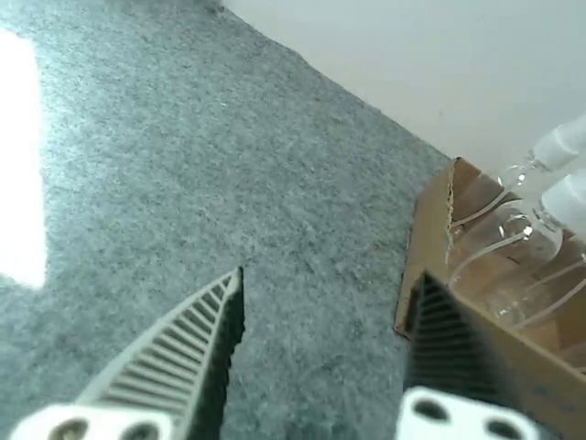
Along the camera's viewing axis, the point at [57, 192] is 9.0 inches out.
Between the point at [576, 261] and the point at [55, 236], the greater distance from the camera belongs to the point at [576, 261].
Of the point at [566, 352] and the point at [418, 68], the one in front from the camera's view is the point at [566, 352].
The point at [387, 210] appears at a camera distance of 13.8 inches.
